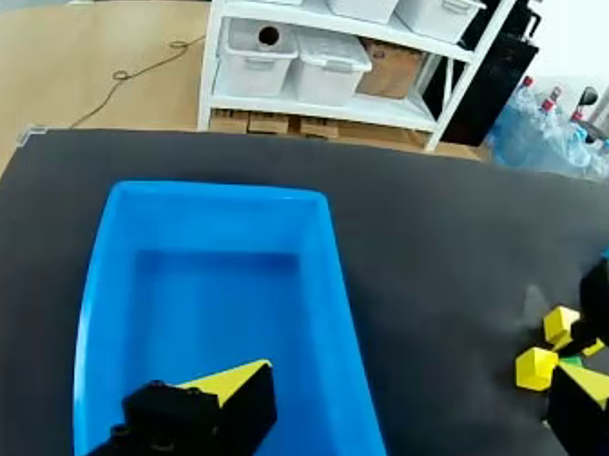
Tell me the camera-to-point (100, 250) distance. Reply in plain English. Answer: Roughly 0.8 ft.
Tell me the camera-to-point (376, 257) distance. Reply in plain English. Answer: Roughly 1.2 ft.
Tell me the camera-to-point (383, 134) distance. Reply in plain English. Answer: Roughly 5.9 ft.
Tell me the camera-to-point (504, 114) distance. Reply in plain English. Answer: Roughly 5.8 ft.
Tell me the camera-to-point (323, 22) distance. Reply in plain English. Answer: Roughly 4.2 ft.
